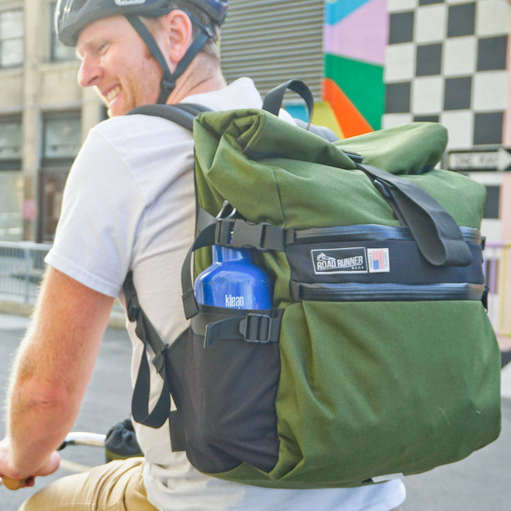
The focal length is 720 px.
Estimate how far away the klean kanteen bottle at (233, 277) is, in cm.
98.4
